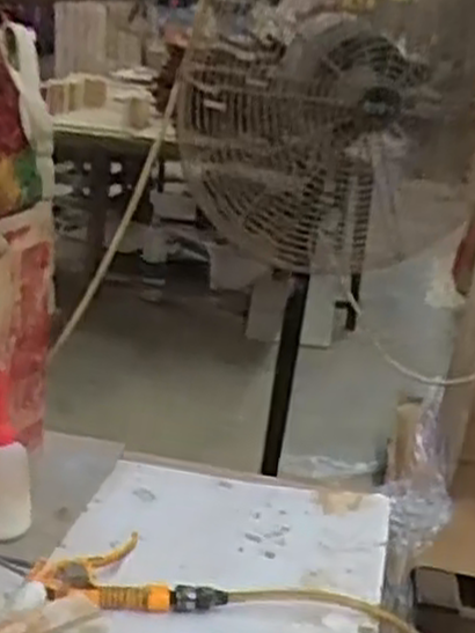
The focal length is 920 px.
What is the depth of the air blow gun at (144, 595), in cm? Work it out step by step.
Edges: (30, 580), (228, 593)
Actual size ≈ 19.1 cm
Size in pixels = √((228 − 30)² + (593 − 580)²) = 198 px
Depth = focal length × actual size ÷ size in pixels = 920 × 19.1 ÷ 198 = 88.7 cm
